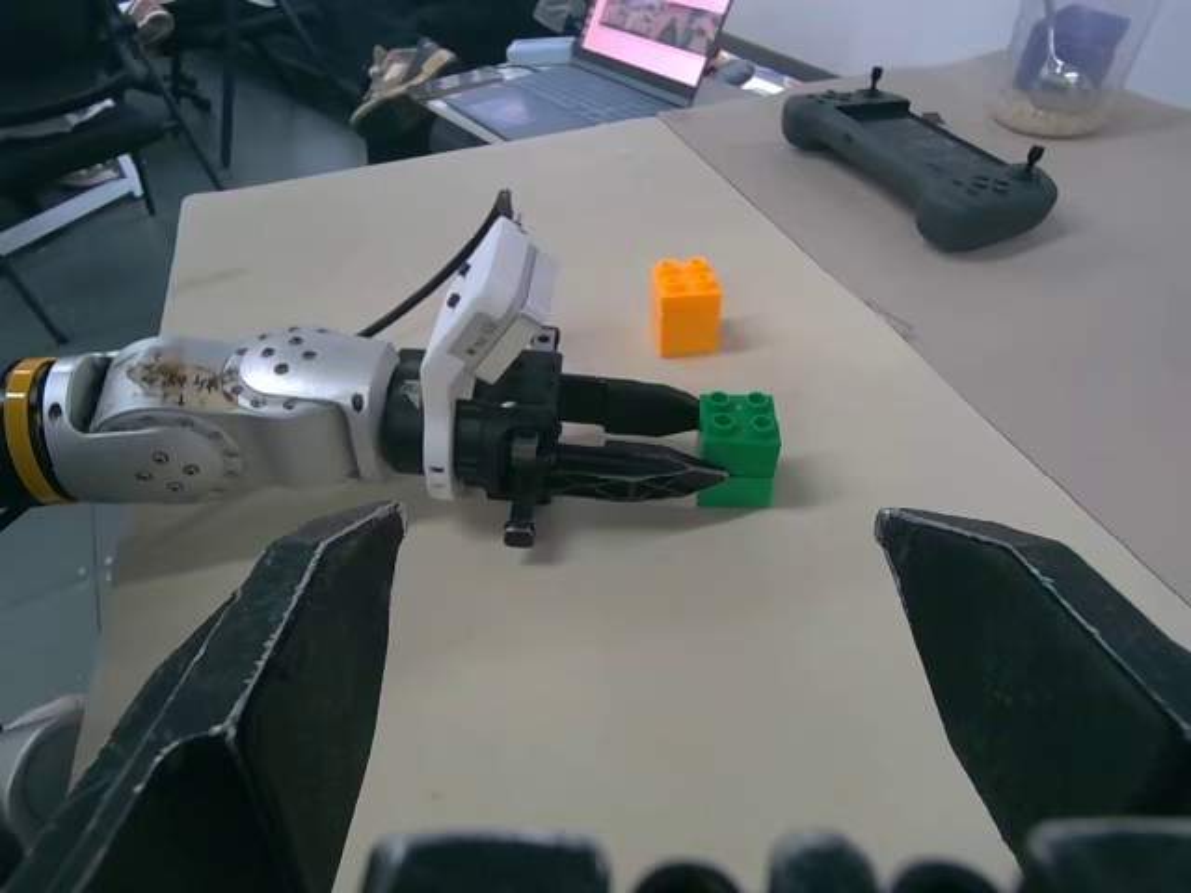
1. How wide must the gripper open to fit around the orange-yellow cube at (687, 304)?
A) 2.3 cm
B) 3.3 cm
B
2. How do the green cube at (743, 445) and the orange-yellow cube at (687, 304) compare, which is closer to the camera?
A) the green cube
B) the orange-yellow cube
A
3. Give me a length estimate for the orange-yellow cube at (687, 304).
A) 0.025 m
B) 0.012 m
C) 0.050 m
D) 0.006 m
C
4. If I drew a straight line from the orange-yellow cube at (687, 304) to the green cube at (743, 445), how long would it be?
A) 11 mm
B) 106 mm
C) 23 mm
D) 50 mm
B
